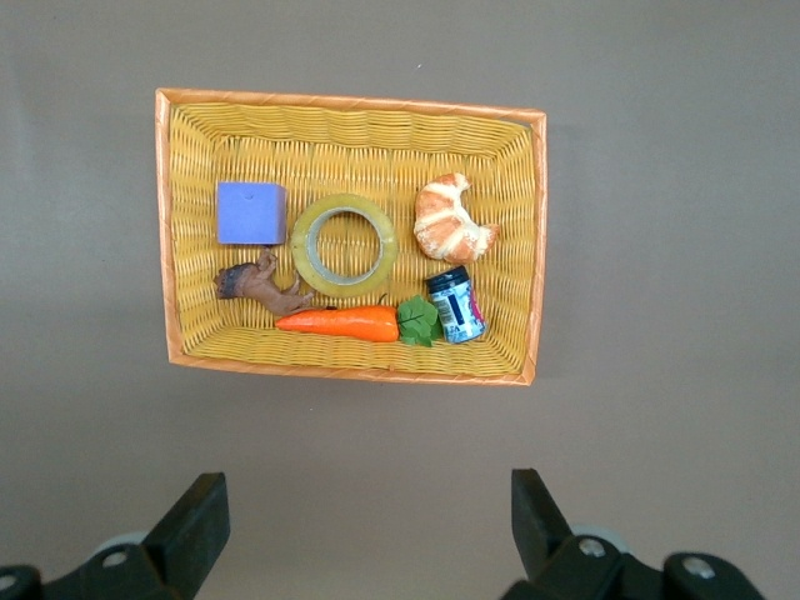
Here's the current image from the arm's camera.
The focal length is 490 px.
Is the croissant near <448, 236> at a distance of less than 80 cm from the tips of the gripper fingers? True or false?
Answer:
True
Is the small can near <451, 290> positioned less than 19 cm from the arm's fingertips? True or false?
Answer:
False
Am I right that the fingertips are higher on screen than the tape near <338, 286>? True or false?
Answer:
False.
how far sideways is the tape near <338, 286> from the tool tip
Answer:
My estimate is 5.6 cm to the left.
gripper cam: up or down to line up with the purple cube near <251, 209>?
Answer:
In the picture, up.
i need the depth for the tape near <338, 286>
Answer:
About 52.5 cm.
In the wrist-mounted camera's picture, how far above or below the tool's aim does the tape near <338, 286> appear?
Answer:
A correction of 3.4 cm up.
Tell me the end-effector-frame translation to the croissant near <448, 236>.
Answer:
Shift 6.2 cm to the right, 8.7 cm up and 36.4 cm forward.
